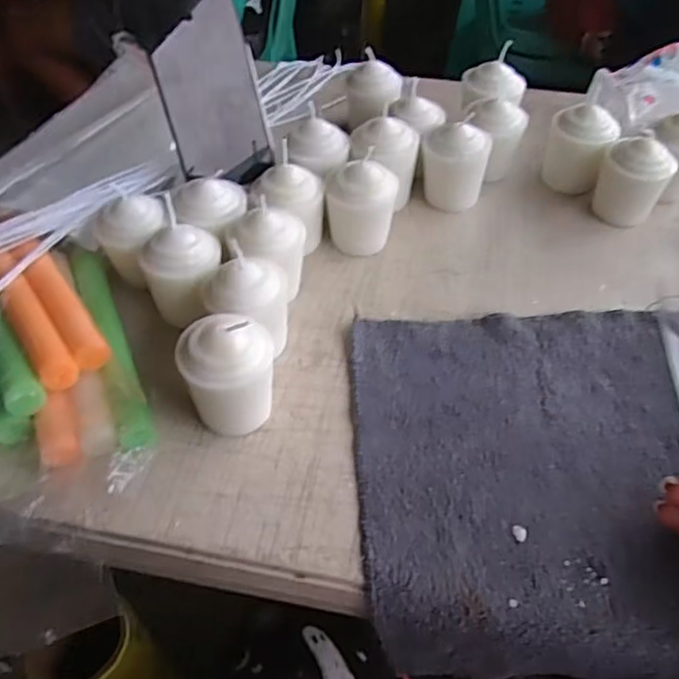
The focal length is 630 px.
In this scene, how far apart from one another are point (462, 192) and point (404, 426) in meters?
0.247

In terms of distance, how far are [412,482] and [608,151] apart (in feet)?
1.125

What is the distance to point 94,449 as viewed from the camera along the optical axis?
39.1 centimetres

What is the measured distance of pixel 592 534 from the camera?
365mm

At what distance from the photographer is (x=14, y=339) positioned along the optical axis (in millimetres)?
411

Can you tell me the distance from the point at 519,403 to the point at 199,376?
0.699ft

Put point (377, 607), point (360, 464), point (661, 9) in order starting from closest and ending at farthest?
1. point (377, 607)
2. point (360, 464)
3. point (661, 9)

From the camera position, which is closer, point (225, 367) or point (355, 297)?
point (225, 367)

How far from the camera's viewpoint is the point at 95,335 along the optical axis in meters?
0.414

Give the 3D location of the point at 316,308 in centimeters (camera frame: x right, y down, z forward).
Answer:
(-1.7, -2.4, 48.7)

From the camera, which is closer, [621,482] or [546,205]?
[621,482]

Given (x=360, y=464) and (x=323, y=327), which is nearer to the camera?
(x=360, y=464)

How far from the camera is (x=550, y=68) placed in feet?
4.825

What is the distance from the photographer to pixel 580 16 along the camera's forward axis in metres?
1.347

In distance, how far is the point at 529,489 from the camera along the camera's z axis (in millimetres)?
384

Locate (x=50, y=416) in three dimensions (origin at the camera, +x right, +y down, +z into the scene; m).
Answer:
(-0.182, 0.049, 0.397)

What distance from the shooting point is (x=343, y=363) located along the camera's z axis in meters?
0.454

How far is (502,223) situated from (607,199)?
93 millimetres

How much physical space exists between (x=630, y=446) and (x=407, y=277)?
0.688ft

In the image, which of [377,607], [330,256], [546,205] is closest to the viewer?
[377,607]

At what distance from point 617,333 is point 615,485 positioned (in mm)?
133

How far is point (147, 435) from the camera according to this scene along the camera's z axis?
0.396m

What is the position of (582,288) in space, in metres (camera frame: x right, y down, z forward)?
(0.196, -0.041, 0.507)
